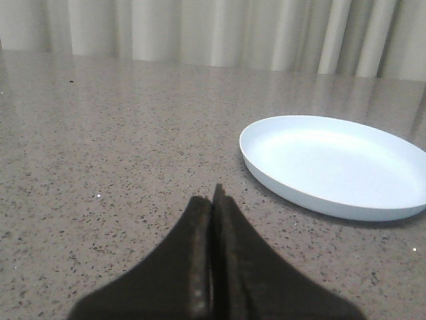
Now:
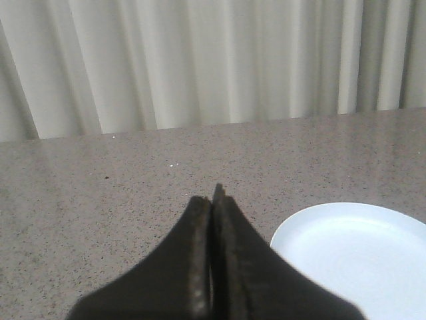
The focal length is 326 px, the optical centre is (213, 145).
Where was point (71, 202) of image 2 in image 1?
[27, 93]
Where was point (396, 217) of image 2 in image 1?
[369, 134]
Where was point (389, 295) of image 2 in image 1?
[357, 187]
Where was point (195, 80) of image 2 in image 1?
[181, 13]
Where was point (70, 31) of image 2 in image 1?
out of view
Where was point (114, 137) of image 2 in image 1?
[84, 59]
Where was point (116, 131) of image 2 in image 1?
[87, 53]
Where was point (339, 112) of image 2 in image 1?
[320, 71]
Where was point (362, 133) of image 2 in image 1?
[340, 87]
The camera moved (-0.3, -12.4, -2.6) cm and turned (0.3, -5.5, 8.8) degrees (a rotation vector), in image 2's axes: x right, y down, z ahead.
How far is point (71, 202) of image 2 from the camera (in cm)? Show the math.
Same point in image 1: (27, 93)
Lens distortion: small
Corrected for the turn = (27, 93) rotated by (-0.3, 5.5, -8.8) degrees = (61, 123)
Parallax in y = 123 - 202 = -79 px
Pixels from centre = 123 - 145 = -22 px
Depth = (focal length × move down - pixels from centre × move ahead) / parallax = (326 × (-12.4) - (-22) × (-2.6)) / (-79) = (-4042.4 - 57.2) / (-79) = -4099.6 / (-79) = 51.9 cm
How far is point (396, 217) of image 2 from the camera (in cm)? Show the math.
Same point in image 1: (369, 134)
Lens distortion: small
Corrected for the turn = (369, 134) rotated by (-0.3, 5.5, -8.8) degrees = (406, 108)
Parallax in y = 108 - 217 = -109 px
Pixels from centre = 108 - 145 = -37 px
Depth = (focal length × move down - pixels from centre × move ahead) / parallax = (326 × (-12.4) - (-37) × (-2.6)) / (-109) = (-4042.4 - 96.2) / (-109) = -4138.6 / (-109) = 38.0 cm
